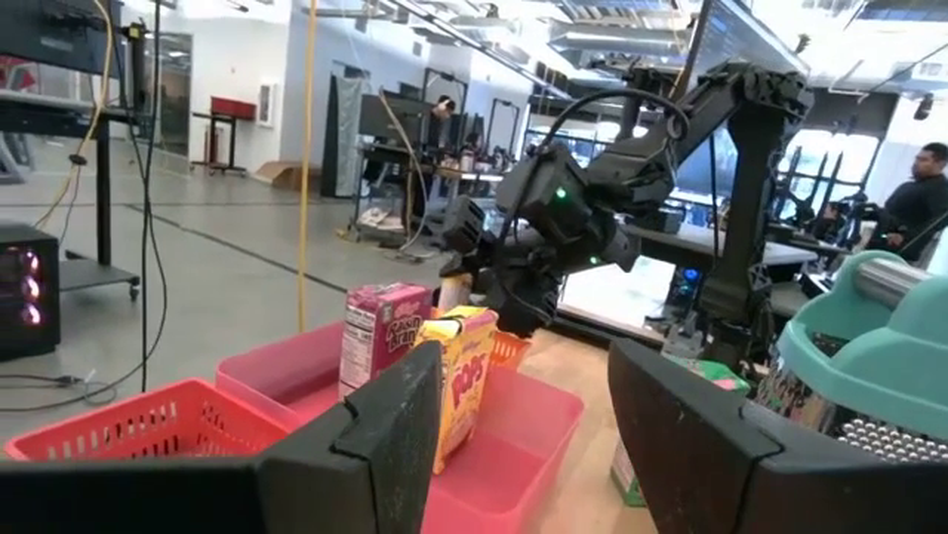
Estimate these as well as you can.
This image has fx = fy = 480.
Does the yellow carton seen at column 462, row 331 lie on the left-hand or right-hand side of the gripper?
Left.

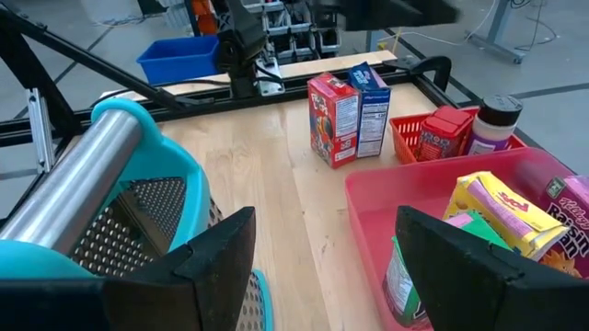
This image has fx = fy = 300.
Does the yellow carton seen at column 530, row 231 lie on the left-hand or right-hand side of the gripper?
Right.

